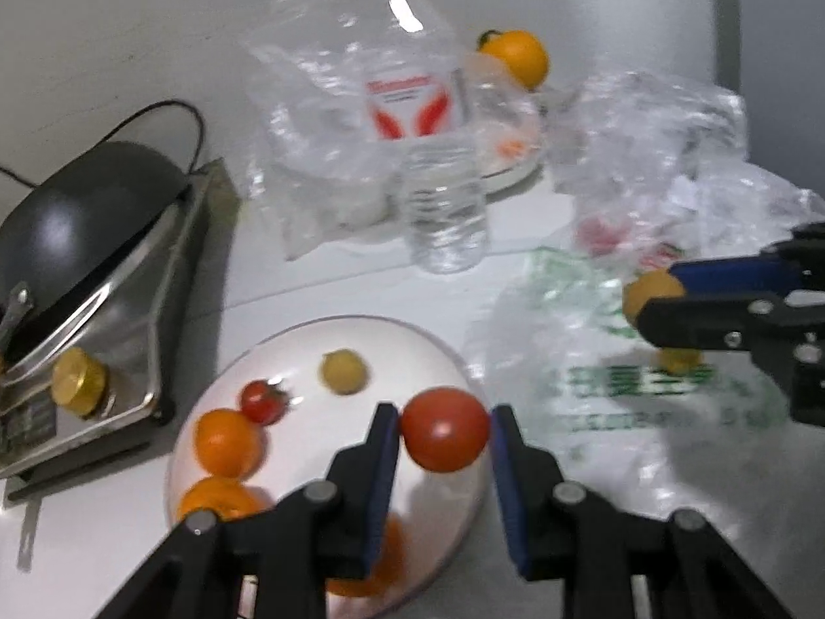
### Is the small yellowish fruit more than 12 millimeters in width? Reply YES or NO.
YES

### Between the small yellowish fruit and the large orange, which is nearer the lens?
small yellowish fruit

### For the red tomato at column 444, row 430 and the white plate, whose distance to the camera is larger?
white plate

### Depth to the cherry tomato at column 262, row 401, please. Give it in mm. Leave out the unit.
208

